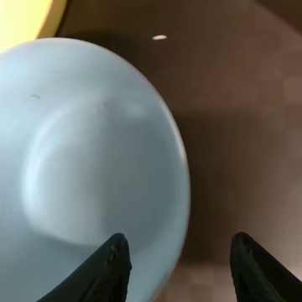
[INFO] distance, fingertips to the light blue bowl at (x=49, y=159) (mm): 77
